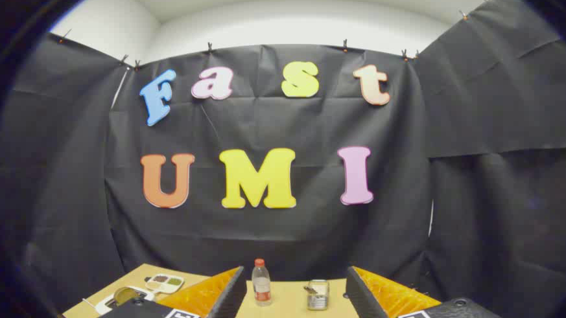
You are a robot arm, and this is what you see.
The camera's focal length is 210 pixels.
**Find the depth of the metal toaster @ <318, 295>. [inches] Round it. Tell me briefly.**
Its depth is about 21 inches.

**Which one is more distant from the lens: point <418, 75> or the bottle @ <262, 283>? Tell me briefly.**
My answer is point <418, 75>.

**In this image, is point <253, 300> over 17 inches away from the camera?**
yes

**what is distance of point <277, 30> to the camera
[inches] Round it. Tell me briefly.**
Roughly 40 inches from the viewpoint.

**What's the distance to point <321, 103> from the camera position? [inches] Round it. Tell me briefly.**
39 inches from the camera.

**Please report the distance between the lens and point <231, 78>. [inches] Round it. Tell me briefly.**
The camera is 39 inches from point <231, 78>.

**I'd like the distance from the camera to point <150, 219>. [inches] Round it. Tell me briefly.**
Maybe 35 inches.

